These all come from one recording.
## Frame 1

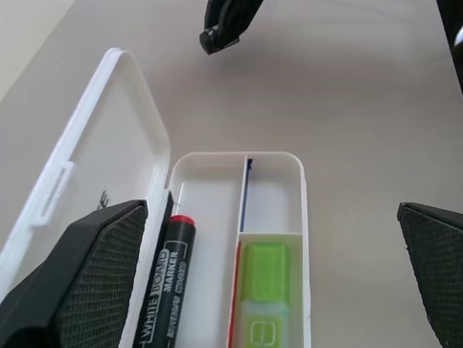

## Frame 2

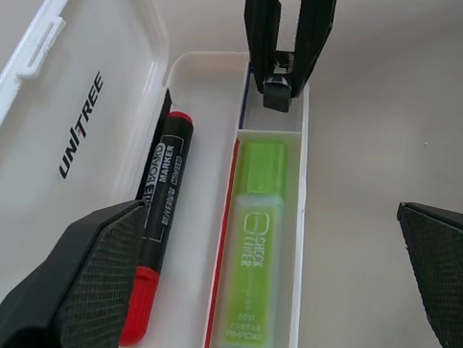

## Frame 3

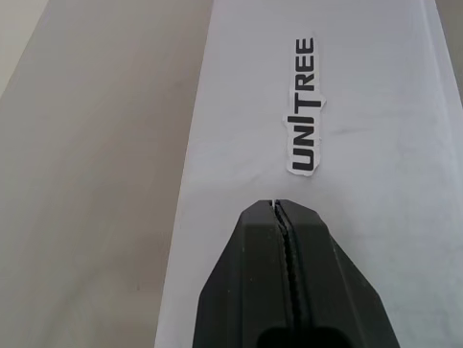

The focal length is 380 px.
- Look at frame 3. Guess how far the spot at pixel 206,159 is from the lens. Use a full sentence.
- The camera sees the spot at pixel 206,159 at a depth of 12.2 cm.
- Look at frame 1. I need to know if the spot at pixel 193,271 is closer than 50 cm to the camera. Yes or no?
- Yes
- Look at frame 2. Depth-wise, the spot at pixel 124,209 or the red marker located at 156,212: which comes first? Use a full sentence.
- Between the spot at pixel 124,209 and the red marker located at 156,212, the one closer to the camera is the spot at pixel 124,209.
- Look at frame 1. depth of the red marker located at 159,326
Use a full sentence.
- The camera sees the red marker located at 159,326 at a depth of 17.5 cm.
